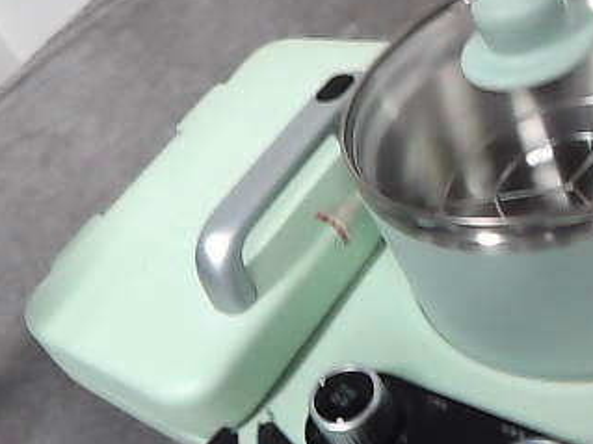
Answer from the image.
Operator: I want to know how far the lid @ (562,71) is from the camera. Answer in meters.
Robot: Roughly 0.295 meters.
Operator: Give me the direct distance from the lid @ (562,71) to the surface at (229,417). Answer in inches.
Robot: Roughly 7.8 inches.
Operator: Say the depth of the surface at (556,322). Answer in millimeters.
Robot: Roughly 306 millimeters.
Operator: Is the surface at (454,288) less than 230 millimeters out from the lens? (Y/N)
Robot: N.
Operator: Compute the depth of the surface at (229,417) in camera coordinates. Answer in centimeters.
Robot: Roughly 37.1 centimeters.
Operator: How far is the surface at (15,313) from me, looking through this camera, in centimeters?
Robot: Roughly 60.7 centimeters.
